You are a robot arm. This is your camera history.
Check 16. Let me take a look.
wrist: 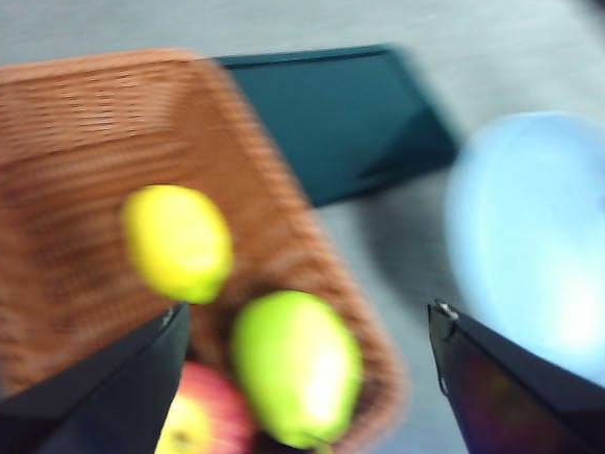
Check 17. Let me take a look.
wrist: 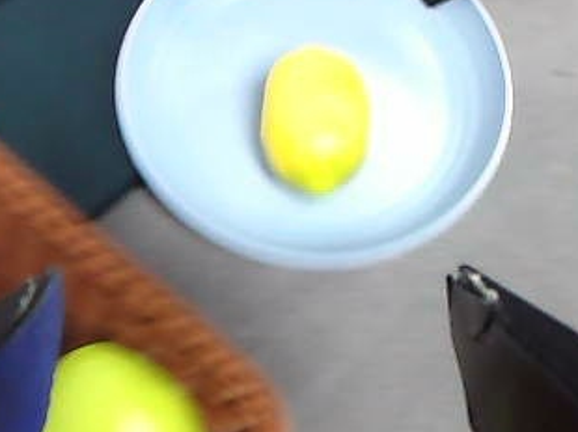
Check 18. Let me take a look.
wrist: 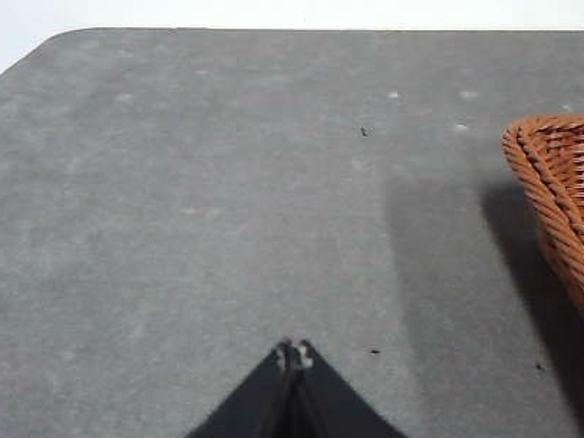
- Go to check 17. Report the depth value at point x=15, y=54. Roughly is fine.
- Depth: 49 cm.
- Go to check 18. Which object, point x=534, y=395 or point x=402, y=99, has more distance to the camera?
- The farther one is point x=402, y=99.
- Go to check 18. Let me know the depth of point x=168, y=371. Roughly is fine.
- Roughly 28 cm.
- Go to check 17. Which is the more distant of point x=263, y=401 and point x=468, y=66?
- Point x=468, y=66 is farther.
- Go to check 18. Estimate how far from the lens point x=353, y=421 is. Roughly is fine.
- Close to 9 cm.
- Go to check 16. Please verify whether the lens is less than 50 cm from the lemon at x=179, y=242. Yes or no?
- yes
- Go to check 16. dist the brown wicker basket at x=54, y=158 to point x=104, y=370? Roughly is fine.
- Somewhere around 28 cm.
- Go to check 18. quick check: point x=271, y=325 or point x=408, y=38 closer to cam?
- It looks like point x=271, y=325 is nearer.
